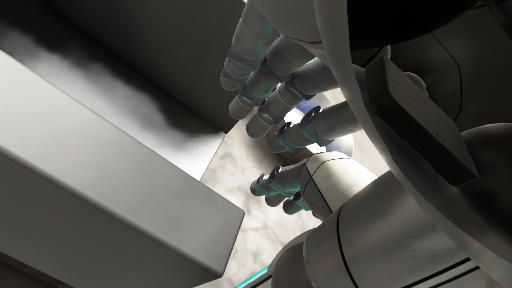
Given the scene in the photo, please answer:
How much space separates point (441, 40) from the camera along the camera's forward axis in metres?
0.079

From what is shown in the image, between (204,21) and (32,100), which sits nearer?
(32,100)

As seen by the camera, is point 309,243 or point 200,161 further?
point 200,161

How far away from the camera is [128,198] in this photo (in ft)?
0.294

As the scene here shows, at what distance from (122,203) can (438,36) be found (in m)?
0.113

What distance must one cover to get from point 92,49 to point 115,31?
0.111 ft

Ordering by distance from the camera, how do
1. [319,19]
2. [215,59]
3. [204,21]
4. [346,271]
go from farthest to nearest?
1. [215,59]
2. [204,21]
3. [346,271]
4. [319,19]

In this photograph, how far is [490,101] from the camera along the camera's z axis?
74 mm

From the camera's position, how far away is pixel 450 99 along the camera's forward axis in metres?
0.089

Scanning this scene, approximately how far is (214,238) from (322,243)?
0.054 metres

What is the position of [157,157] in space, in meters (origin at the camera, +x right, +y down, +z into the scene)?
(-0.039, 0.005, 0.104)

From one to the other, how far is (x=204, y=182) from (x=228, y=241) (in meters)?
0.229

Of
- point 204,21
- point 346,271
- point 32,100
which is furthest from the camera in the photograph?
point 204,21

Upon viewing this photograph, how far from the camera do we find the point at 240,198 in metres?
0.344

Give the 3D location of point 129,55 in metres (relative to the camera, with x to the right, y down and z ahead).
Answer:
(-0.146, -0.102, 0.301)

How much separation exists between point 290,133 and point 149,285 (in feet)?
0.344

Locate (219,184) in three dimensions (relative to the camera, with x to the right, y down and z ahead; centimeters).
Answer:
(-4.7, 5.2, 33.6)

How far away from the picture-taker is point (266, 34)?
0.293 feet

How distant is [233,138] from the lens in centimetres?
39.4

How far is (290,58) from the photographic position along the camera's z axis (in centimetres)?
10.6

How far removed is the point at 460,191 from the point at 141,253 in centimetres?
10.2

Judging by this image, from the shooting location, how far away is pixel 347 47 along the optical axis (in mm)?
18

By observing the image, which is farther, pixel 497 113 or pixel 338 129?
pixel 338 129
